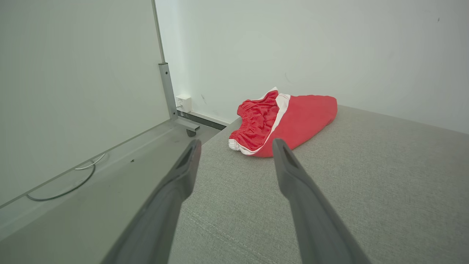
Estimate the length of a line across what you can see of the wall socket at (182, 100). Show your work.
Actual span: about 10.9 cm
Opposite edges: (182, 94), (184, 112)
Apparent span = sqrt((184 - 182)^2 + (112 - 94)^2) = 18 px
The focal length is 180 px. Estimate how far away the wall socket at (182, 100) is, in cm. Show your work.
Distance from the camera = focal length * actual span / apparent span = 180 * 10.9 / 18 = 109.0 cm
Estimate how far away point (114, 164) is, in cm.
85.7
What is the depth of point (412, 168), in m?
0.269
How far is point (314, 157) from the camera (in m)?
0.304
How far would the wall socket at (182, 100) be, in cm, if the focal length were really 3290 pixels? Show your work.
Distance from the camera = focal length * actual span / apparent span = 3290 * 10.9 / 18 = 1992.3 cm
